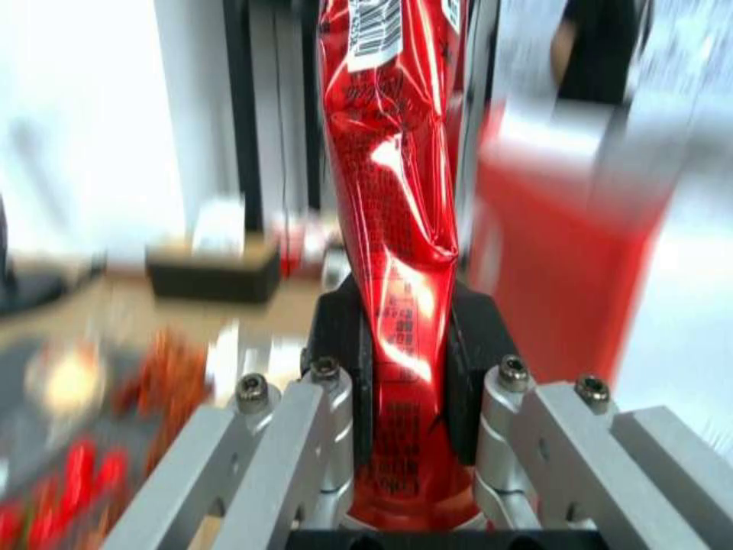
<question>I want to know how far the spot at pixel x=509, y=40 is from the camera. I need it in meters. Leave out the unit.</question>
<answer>2.095</answer>
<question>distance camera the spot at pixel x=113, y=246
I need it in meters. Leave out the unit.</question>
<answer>0.802</answer>
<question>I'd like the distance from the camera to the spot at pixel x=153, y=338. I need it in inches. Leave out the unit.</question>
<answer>24.7</answer>
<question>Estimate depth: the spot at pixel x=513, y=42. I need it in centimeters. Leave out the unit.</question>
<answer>209.4</answer>
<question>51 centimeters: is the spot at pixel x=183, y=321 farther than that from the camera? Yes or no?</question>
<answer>yes</answer>
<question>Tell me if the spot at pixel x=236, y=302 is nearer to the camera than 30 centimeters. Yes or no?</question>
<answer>no</answer>
